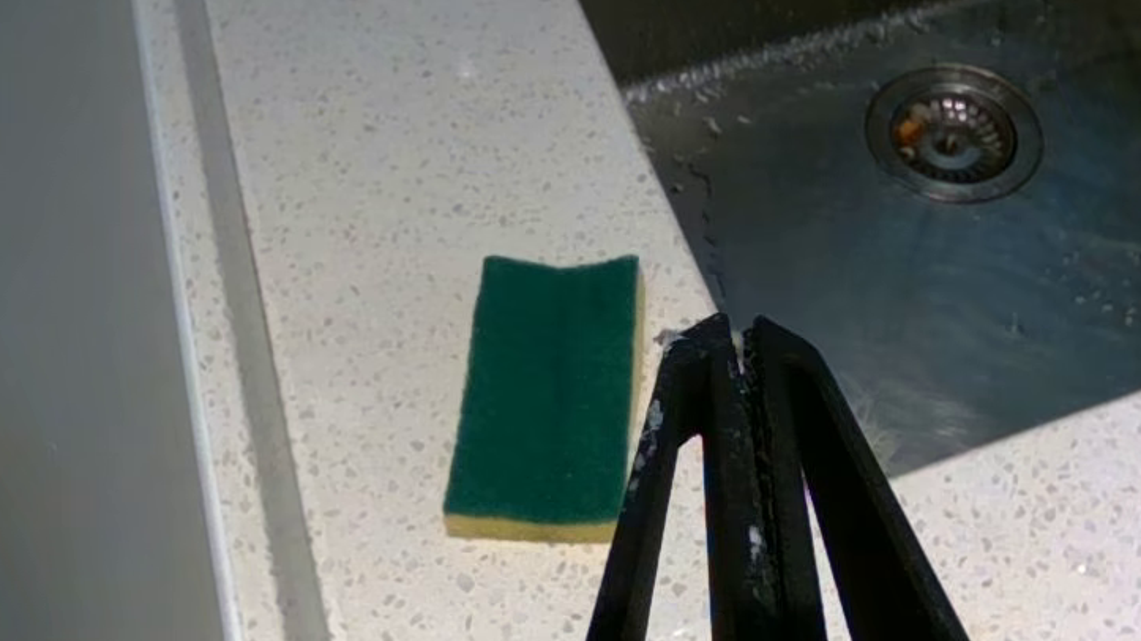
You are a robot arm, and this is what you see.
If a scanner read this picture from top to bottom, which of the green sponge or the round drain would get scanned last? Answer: the green sponge
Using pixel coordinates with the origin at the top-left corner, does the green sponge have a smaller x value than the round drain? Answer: yes
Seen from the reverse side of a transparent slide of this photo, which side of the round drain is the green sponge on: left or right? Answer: right
